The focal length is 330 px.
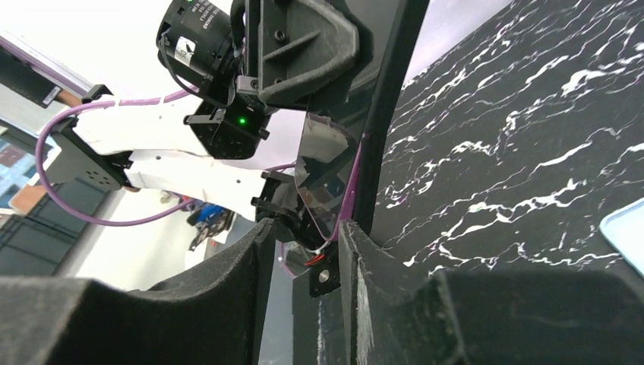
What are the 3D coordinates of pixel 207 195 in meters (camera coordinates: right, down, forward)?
(-0.167, 0.014, 0.477)

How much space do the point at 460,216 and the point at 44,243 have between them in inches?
90.42

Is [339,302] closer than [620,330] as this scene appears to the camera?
No

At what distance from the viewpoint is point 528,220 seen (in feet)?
1.116

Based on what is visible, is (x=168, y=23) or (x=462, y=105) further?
(x=462, y=105)

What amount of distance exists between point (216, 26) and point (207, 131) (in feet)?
0.367

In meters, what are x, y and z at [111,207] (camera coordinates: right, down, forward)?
(-1.457, 0.152, 2.251)

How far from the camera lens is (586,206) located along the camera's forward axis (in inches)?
12.16

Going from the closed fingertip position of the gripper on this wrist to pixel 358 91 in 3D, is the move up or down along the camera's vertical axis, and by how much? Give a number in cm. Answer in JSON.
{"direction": "up", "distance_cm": 5.9}

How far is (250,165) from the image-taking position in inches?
32.28

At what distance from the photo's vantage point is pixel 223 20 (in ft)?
0.875

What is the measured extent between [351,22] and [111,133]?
0.370 metres

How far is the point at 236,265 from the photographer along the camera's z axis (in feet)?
0.292

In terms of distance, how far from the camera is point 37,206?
6.303 ft

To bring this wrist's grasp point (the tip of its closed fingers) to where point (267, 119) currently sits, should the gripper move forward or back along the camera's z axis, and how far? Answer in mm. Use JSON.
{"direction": "forward", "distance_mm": 194}

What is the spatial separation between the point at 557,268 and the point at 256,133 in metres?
0.313

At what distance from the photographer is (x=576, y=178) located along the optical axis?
0.328 metres

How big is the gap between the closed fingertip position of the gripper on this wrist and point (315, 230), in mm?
366

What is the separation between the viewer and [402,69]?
5.05 inches

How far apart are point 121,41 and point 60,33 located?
102mm

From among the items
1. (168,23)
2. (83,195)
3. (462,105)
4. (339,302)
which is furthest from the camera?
(83,195)

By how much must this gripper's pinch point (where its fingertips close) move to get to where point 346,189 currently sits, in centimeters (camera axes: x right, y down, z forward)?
(1.9, -1.6, 0.9)

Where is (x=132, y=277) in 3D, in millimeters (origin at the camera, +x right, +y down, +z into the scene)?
(-1120, 541, 1923)

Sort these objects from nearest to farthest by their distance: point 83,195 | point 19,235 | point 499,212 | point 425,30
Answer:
point 499,212, point 425,30, point 19,235, point 83,195

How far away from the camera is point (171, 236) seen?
2.079 m

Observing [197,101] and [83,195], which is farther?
[83,195]

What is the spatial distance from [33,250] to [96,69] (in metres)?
1.750
